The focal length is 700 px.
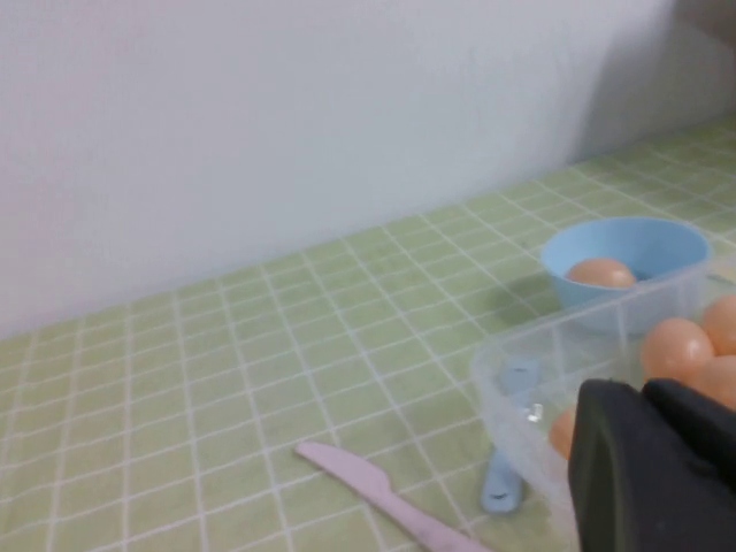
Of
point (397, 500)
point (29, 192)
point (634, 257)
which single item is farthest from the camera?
point (29, 192)

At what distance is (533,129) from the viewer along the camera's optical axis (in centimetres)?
83.8

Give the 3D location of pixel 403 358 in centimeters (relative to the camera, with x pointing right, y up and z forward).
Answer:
(2.6, -6.0, 55.3)

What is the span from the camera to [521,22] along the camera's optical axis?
779 millimetres

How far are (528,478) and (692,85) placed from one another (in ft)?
2.260

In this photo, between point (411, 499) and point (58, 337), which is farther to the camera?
point (58, 337)

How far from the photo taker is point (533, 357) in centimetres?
43.7

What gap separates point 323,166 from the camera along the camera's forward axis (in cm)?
77.2

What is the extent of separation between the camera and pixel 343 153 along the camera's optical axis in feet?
2.539

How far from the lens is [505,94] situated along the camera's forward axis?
0.809 m

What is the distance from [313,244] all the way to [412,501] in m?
0.438

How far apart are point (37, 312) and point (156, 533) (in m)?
0.398

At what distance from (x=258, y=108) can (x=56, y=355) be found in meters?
0.317

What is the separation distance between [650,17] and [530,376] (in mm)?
582

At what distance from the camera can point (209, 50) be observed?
2.247 ft

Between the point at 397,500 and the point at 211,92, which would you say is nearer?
the point at 397,500

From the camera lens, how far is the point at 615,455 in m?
0.091

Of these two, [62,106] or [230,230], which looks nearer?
[62,106]

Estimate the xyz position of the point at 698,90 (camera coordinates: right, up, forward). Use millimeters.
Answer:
(413, 242, 889)

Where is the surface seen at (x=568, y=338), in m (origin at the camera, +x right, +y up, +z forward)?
(0.125, -0.035, 0.441)

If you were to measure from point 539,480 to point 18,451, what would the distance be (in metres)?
0.410

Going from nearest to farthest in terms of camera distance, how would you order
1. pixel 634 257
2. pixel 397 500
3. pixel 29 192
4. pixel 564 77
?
pixel 397 500, pixel 634 257, pixel 29 192, pixel 564 77

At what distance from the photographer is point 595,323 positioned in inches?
17.47
